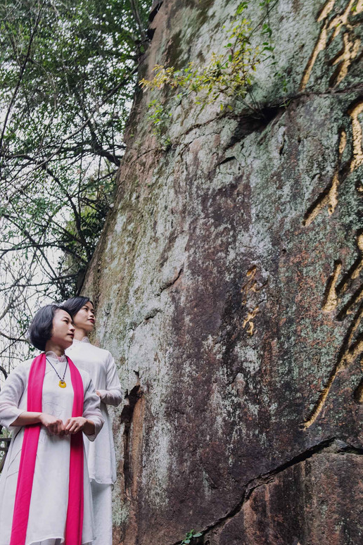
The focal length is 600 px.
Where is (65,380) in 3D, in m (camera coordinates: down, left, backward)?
(0.54, 0.58, -2.99)

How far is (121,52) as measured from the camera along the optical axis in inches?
352

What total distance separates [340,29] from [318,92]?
499mm

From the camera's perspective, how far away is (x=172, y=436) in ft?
14.0

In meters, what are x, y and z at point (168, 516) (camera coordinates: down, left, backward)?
(1.66, 0.09, -4.04)

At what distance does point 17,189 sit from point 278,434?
5587 millimetres

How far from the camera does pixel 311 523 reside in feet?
10.0

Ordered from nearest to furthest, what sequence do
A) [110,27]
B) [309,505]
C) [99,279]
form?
[309,505] → [99,279] → [110,27]

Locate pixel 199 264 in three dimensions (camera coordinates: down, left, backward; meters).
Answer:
(-0.06, -0.13, -4.58)

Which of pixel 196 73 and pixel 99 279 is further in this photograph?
pixel 99 279

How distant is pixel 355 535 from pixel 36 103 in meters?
7.41

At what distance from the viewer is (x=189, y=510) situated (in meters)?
3.89

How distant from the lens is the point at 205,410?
4.04 metres

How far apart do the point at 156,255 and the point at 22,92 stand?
15.0 feet

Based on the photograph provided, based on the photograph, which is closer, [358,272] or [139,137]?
[358,272]

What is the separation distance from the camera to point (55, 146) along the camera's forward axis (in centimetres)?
833

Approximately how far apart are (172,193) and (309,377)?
2.43 metres

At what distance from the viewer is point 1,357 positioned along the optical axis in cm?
780

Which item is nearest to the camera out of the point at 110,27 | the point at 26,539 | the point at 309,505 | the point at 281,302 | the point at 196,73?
the point at 26,539

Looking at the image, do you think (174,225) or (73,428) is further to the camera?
(174,225)

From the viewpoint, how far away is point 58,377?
299 cm

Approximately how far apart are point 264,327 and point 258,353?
17 cm

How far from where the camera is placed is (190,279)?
4.61 meters
